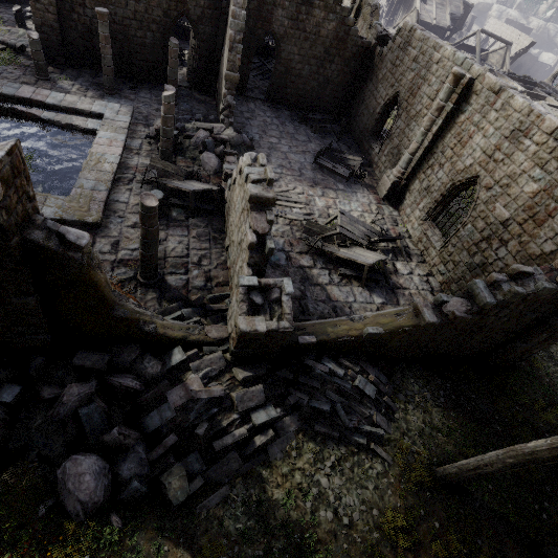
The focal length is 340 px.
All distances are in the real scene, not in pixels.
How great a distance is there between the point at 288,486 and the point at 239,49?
60.5 ft

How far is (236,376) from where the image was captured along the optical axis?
8898 millimetres

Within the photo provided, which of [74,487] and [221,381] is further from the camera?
[221,381]

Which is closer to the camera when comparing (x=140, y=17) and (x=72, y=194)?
(x=72, y=194)

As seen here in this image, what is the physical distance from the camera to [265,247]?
30.8ft

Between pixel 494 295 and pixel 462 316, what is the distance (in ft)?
3.36

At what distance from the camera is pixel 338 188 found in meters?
18.4

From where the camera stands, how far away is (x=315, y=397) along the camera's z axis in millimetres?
9682

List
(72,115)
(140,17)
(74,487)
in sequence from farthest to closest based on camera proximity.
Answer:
(140,17)
(72,115)
(74,487)

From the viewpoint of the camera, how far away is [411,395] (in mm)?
11225

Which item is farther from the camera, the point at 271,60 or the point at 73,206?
the point at 271,60

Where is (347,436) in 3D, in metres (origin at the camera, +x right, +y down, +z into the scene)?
(1.84, 4.30, 9.37)

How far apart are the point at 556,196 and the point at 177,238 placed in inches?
509

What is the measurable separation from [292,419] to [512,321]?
24.7 feet

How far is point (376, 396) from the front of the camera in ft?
33.9

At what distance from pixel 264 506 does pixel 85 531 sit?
3.68 m

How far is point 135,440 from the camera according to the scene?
7.43m

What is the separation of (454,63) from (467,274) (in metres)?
9.55

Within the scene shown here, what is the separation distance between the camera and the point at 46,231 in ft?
19.6

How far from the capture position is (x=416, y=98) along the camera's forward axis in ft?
57.7

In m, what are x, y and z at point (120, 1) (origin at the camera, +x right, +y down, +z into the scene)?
(-8.82, -15.43, 17.91)

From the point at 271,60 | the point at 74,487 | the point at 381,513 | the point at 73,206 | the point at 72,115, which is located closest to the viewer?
the point at 74,487

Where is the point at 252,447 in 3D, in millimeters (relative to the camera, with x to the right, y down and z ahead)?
(-659, 4118, 8250)
